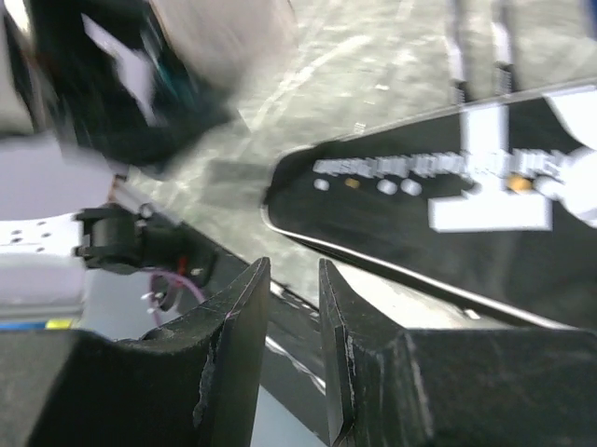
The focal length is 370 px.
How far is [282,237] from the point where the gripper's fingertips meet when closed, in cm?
31.4

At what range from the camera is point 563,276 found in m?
0.244

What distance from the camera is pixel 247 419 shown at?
0.336ft

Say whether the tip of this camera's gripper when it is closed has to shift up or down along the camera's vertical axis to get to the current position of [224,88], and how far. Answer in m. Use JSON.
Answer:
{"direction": "up", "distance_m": 0.086}

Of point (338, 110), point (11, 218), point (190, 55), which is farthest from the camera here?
point (11, 218)

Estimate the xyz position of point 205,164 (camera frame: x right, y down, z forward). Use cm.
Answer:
(-16.0, -9.2, 58.7)

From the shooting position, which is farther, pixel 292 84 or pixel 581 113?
pixel 292 84

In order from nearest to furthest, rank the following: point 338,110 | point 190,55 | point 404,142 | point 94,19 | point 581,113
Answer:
point 190,55, point 94,19, point 581,113, point 404,142, point 338,110

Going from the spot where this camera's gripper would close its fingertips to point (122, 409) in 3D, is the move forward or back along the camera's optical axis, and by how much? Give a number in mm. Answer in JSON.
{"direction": "back", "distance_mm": 108}

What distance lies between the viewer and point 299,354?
1.353 ft

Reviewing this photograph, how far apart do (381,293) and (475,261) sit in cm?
10.9

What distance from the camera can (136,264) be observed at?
0.508 m

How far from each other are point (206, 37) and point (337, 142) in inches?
9.41

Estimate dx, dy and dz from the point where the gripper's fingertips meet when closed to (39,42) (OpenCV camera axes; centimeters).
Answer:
(-13.1, -11.1, 3.7)

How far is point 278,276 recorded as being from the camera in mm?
455

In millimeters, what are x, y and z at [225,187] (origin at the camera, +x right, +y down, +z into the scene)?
(-120, -51, 546)

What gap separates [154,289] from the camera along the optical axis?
609 millimetres

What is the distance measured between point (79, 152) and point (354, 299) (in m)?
0.165

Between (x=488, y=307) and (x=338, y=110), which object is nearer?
(x=488, y=307)

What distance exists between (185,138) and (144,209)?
498 mm

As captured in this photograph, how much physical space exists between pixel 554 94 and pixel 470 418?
0.316 metres

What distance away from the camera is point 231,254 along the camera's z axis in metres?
0.516

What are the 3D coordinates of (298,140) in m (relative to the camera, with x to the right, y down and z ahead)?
(-0.009, -0.105, 0.469)

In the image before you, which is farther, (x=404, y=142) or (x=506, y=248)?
(x=404, y=142)

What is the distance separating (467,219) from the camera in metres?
0.290

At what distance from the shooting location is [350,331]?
7.6 cm

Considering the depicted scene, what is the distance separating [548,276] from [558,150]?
91mm
